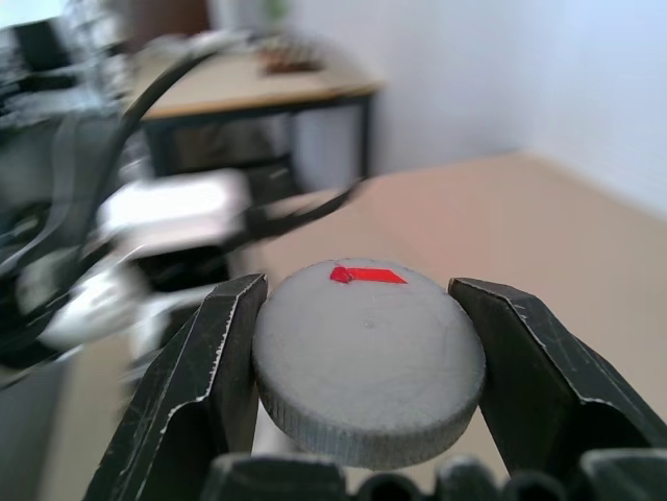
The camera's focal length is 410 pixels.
What would you say the width of the grey lid is, in centimeters?

4.4 cm

